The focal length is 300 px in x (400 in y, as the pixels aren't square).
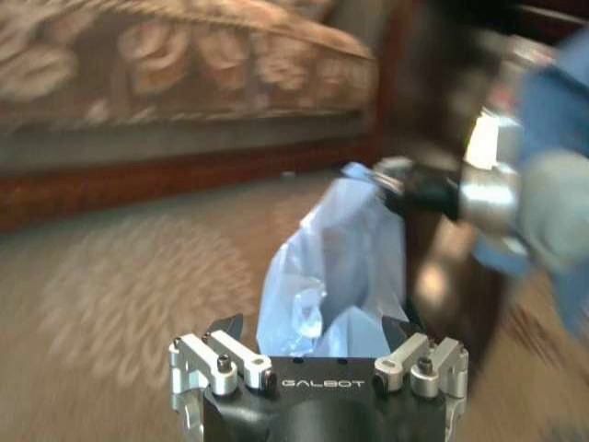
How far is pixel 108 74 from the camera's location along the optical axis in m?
0.547

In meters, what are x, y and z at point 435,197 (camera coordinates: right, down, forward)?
(0.201, -0.029, 0.439)

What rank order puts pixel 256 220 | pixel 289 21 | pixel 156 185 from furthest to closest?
pixel 256 220 → pixel 289 21 → pixel 156 185

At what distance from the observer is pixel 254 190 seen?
1155 millimetres

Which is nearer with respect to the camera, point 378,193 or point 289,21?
point 378,193

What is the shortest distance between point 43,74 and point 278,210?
0.715 meters

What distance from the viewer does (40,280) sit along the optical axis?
2.047 ft

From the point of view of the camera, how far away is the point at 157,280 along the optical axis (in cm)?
71.2

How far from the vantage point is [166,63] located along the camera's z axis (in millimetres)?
616

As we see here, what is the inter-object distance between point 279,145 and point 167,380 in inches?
27.62

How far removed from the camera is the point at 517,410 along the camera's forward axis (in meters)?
0.719

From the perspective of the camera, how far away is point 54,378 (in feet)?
1.644

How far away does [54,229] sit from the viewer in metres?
0.731

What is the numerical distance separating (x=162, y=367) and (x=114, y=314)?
0.148 m

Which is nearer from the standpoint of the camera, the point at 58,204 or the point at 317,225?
the point at 317,225

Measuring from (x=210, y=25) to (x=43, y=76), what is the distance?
32.4 cm

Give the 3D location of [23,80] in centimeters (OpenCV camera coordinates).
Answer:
(-43.2, -16.9, 46.7)

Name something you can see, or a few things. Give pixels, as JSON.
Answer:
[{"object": "bag", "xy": [331, 277]}]
